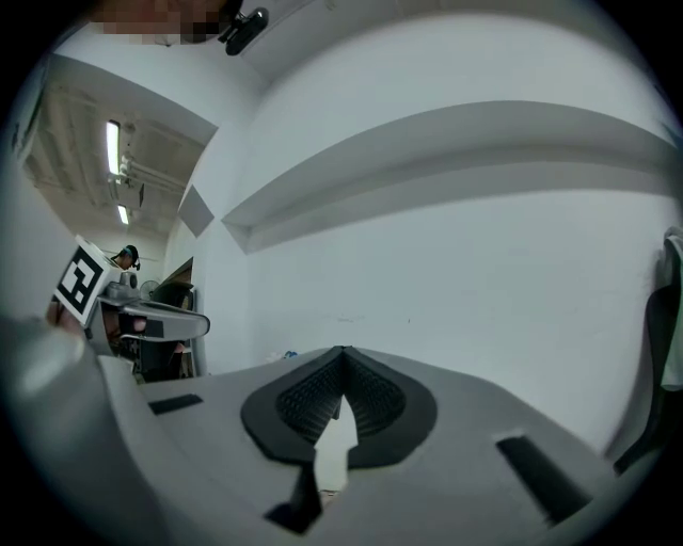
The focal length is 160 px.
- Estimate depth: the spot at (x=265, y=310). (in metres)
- About 0.637 metres.
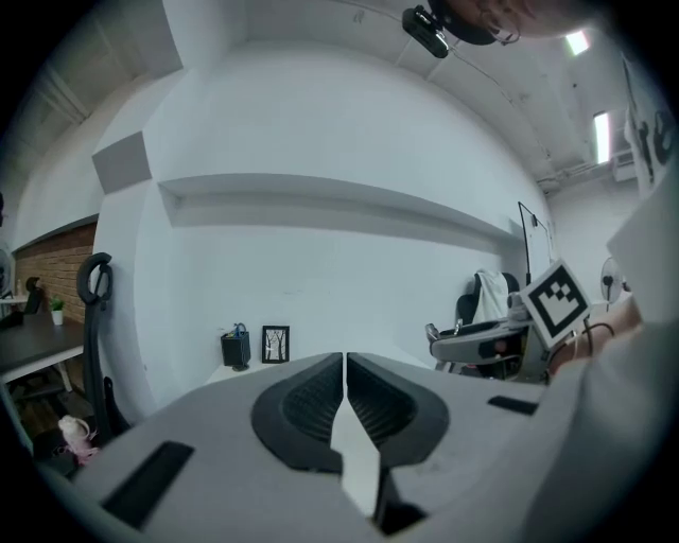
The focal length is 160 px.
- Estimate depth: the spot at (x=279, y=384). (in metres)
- About 0.061 metres.
